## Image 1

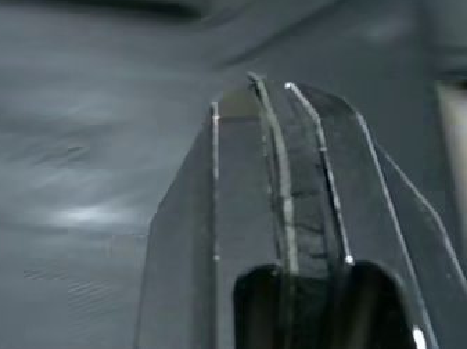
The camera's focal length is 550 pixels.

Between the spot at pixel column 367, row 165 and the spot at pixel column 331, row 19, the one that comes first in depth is the spot at pixel column 367, row 165.
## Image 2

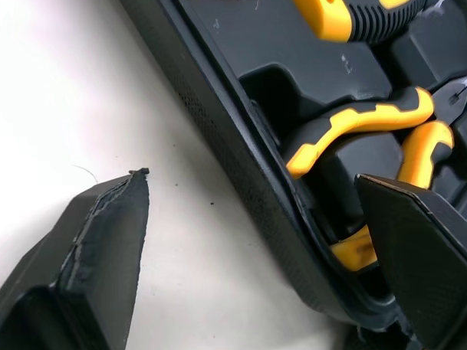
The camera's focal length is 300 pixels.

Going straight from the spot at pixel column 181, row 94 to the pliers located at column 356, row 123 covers 7 centimeters.
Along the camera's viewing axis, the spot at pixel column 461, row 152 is 14 centimeters out.
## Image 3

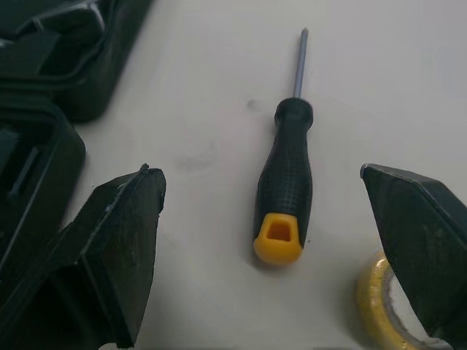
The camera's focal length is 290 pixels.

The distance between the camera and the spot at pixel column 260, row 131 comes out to 18 centimeters.
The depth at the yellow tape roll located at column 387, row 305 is 12 centimeters.
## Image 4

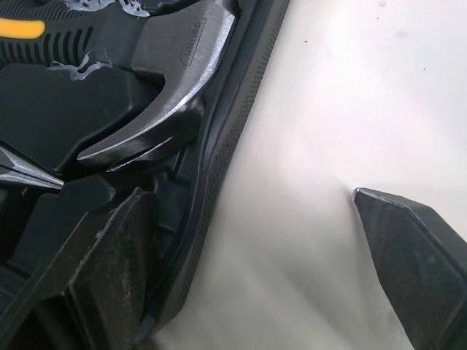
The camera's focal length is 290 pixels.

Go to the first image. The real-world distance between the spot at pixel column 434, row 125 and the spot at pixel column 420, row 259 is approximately 22 centimeters.
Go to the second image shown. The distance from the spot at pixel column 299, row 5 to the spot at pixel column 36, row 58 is 10 centimeters.
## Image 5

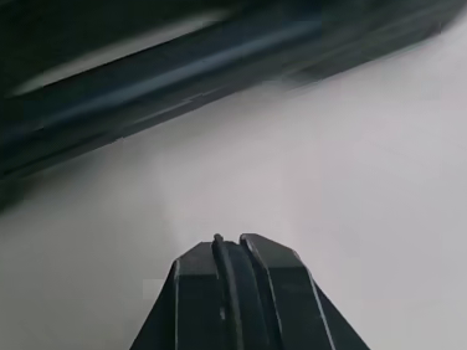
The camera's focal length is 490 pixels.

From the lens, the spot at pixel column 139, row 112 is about 12 centimeters away.
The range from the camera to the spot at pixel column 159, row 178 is 14 centimeters.
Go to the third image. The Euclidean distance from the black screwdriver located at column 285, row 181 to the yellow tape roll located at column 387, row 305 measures 7 centimeters.
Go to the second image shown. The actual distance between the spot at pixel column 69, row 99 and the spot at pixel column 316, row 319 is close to 12 centimeters.
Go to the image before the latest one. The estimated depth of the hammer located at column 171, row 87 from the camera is 9 centimeters.
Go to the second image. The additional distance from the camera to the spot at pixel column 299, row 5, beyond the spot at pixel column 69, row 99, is 2 centimeters.
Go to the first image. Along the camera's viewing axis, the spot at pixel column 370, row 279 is 6 centimeters out.
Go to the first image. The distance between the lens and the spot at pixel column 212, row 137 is 7 centimeters.
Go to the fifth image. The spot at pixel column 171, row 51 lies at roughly 12 centimeters from the camera.
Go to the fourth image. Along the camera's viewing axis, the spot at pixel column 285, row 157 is 11 centimeters out.
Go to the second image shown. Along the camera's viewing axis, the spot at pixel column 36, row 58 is 10 centimeters out.
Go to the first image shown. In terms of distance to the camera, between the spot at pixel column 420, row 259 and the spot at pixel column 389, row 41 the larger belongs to the spot at pixel column 389, row 41.
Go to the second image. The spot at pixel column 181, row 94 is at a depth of 11 centimeters.
